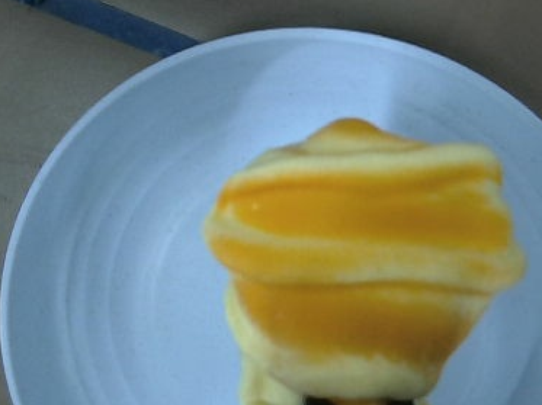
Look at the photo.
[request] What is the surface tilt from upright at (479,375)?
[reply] 85°.
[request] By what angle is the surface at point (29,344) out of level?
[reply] 54°.
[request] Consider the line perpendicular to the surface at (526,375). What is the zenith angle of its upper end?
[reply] 33°.
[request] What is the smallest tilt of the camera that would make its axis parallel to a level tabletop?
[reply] 72°.
